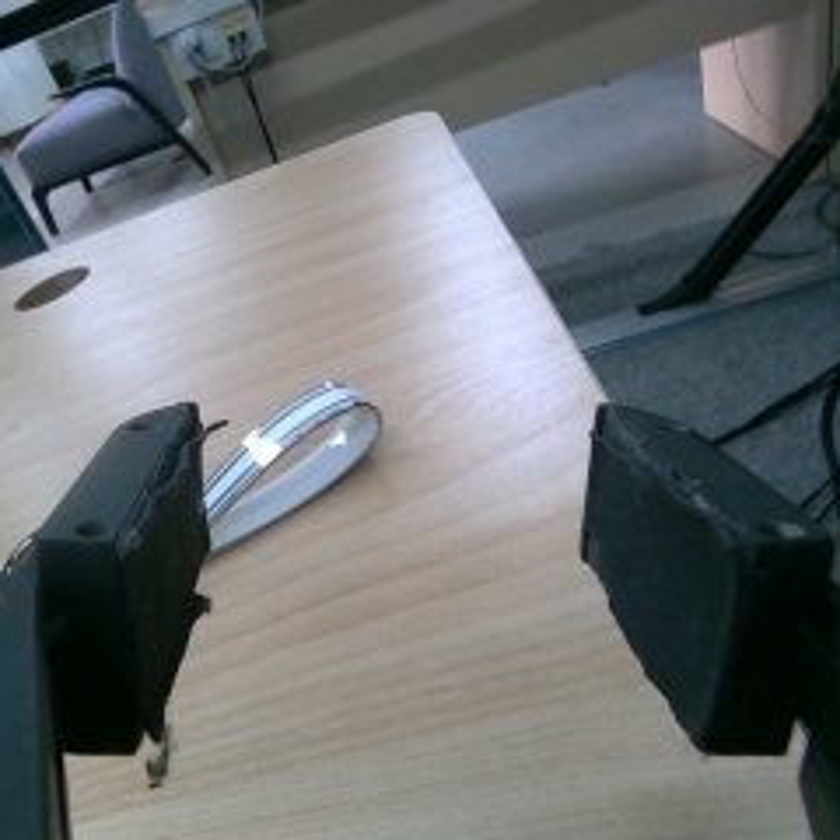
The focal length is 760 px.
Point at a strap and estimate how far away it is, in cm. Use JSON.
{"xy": [239, 516], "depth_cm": 20.9}
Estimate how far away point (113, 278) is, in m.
0.429
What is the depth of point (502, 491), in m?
0.189
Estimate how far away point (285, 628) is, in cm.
17.8
